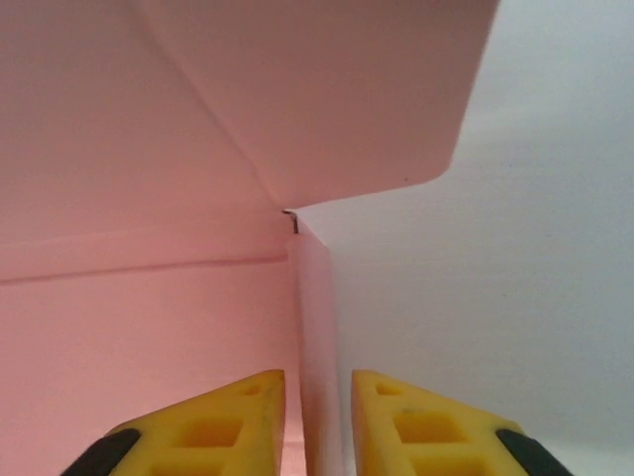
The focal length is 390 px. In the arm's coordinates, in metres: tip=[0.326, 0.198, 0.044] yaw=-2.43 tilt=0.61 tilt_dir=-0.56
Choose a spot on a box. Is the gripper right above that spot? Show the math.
Box: pixel (149, 327)
Going straight down, the gripper lands at: (340, 362)
Gap right in the image ≈ -0.067 m
Gap up in the image ≈ 0.009 m
Image right, in the arm's axes = (cos(yaw), sin(yaw)) = (cos(-2.43), sin(-2.43)) = (-0.757, -0.653)
Image up, in the arm's axes = (-sin(yaw), cos(yaw)) = (0.653, -0.757)
Move = gap right * image right + gap up * image up = -0.067 * (-0.757, -0.653) + 0.009 * (0.653, -0.757) = (0.057, 0.037) m
Target = tip + move = (0.326, 0.198) + (0.057, 0.037) = (0.383, 0.235) m
Length of the move = sqrt(0.057^2 + 0.037^2) = 0.068 m
Lined up (within 0.02 m)? 0.068 >= 0.02, so no
